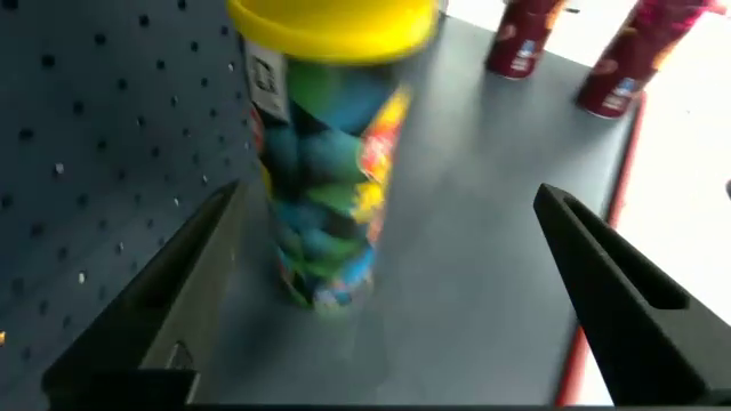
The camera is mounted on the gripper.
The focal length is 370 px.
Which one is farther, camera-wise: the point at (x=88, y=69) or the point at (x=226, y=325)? That's the point at (x=226, y=325).
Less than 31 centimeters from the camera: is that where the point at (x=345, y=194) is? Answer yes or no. yes
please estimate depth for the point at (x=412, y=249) 31.0 centimeters.
